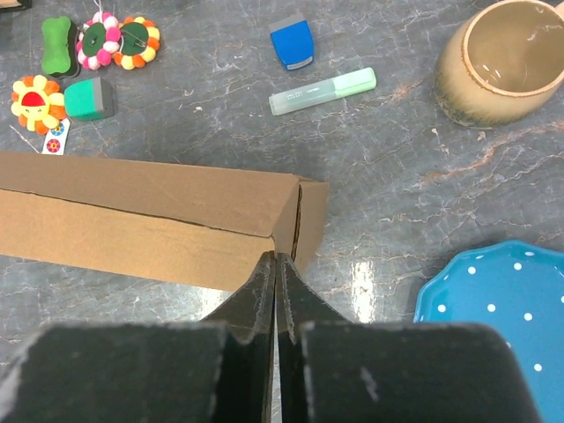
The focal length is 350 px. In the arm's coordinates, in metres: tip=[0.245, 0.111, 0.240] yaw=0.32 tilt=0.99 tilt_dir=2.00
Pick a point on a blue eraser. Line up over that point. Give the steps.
Blue eraser: pixel (291, 34)
Spot straight below the gripper: (310, 255)
Gap right in the picture ≈ -0.016 m
Gap up in the picture ≈ 0.240 m
Picture right, in the arm's axes = (cos(yaw), sin(yaw)) = (cos(0.32), sin(0.32)) = (0.949, 0.315)
Picture up, in the arm's axes = (-sin(yaw), cos(yaw)) = (-0.315, 0.949)
Move = gap right × picture right + gap up × picture up = -0.016 × (0.949, 0.315) + 0.240 × (-0.315, 0.949) = (-0.091, 0.223) m
Target = tip + move = (0.245, 0.111) + (-0.091, 0.223) = (0.154, 0.334) m
Distance to move = √((-0.091)² + 0.223²) = 0.241 m
Lined up before moving (within 0.02 m)? 0.241 ≥ 0.02, so no
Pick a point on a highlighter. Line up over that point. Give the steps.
Highlighter: pixel (359, 81)
Spot straight below the gripper: (310, 255)
Gap right in the picture ≈ 0.056 m
Gap up in the picture ≈ 0.185 m
Picture right, in the arm's axes = (cos(yaw), sin(yaw)) = (cos(0.32), sin(0.32)) = (0.949, 0.315)
Picture up, in the arm's axes = (-sin(yaw), cos(yaw)) = (-0.315, 0.949)
Move = gap right × picture right + gap up × picture up = 0.056 × (0.949, 0.315) + 0.185 × (-0.315, 0.949) = (-0.005, 0.193) m
Target = tip + move = (0.245, 0.111) + (-0.005, 0.193) = (0.240, 0.304) m
Distance to move = √((-0.005)² + 0.193²) = 0.193 m
Lined up before moving (within 0.02 m)? 0.193 ≥ 0.02, so no
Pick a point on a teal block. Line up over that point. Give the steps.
Teal block: pixel (89, 101)
Spot straight below the gripper: (310, 255)
Gap right in the picture ≈ -0.255 m
Gap up in the picture ≈ 0.180 m
Picture right, in the arm's axes = (cos(yaw), sin(yaw)) = (cos(0.32), sin(0.32)) = (0.949, 0.315)
Picture up, in the arm's axes = (-sin(yaw), cos(yaw)) = (-0.315, 0.949)
Move = gap right × picture right + gap up × picture up = -0.255 × (0.949, 0.315) + 0.180 × (-0.315, 0.949) = (-0.299, 0.090) m
Target = tip + move = (0.245, 0.111) + (-0.299, 0.090) = (-0.054, 0.201) m
Distance to move = √((-0.299)² + 0.090²) = 0.312 m
Lined up before moving (within 0.02 m)? 0.312 ≥ 0.02, so no
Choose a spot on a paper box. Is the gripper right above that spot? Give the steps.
Paper box: pixel (195, 225)
Spot straight below the gripper: (310, 255)
Gap right in the picture ≈ -0.043 m
Gap up in the picture ≈ 0.016 m
Picture right, in the arm's axes = (cos(yaw), sin(yaw)) = (cos(0.32), sin(0.32)) = (0.949, 0.315)
Picture up, in the arm's axes = (-sin(yaw), cos(yaw)) = (-0.315, 0.949)
Move = gap right × picture right + gap up × picture up = -0.043 × (0.949, 0.315) + 0.016 × (-0.315, 0.949) = (-0.046, 0.002) m
Target = tip + move = (0.245, 0.111) + (-0.046, 0.002) = (0.199, 0.113) m
Distance to move = √((-0.046)² + 0.002²) = 0.046 m
Lined up (within 0.02 m)? 0.046 ≥ 0.02, so no
